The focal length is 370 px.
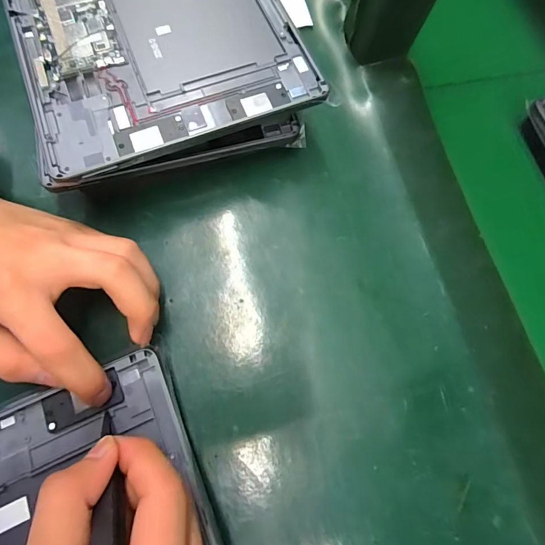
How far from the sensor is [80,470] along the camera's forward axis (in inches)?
6.45

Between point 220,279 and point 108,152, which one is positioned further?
point 220,279

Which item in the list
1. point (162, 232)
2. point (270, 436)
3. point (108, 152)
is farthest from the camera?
point (162, 232)

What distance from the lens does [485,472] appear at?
8.86 inches

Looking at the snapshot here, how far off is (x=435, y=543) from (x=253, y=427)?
113mm

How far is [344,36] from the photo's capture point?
0.291 meters

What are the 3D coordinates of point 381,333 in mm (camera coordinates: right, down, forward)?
(69, 36, 242)

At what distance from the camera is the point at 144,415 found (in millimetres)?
211

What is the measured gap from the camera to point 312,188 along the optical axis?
0.266 meters

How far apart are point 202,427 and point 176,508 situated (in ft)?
0.218

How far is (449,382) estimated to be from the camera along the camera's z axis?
0.769 feet

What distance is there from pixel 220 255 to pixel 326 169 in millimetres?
101

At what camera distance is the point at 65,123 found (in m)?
0.203

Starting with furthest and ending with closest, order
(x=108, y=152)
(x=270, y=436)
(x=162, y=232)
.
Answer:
1. (x=162, y=232)
2. (x=270, y=436)
3. (x=108, y=152)

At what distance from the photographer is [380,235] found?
256 millimetres

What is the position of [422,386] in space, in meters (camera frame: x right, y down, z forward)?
(0.090, 0.066, 0.234)

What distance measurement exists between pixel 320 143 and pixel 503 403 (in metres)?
0.204

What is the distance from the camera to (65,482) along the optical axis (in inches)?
6.32

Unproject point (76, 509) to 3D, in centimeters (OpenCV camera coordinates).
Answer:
(-7.7, 9.1, 15.8)

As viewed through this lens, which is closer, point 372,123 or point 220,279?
point 220,279

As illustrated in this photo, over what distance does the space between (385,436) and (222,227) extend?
0.161 m

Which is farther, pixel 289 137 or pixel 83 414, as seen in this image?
pixel 289 137
